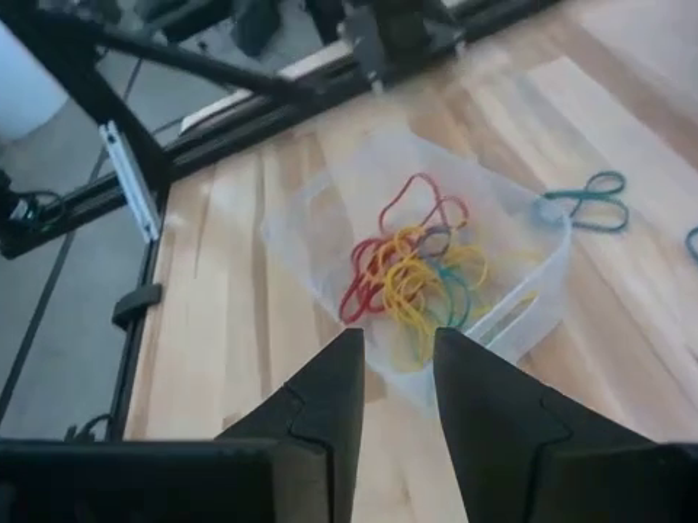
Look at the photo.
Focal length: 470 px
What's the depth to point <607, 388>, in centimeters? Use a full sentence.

The camera sees point <607, 388> at a depth of 27.3 cm.

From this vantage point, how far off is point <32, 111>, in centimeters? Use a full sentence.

Point <32, 111> lies at roughly 361.7 cm from the camera.

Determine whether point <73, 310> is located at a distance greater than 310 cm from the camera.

no

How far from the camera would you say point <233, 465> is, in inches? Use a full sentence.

Along the camera's viewing axis, point <233, 465> is 1.4 in out.

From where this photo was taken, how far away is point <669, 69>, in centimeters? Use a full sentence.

The range from the camera to point <669, 69> is 41.2 cm.

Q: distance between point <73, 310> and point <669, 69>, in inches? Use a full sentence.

Taking depth into account, point <73, 310> and point <669, 69> are 87.4 in apart.

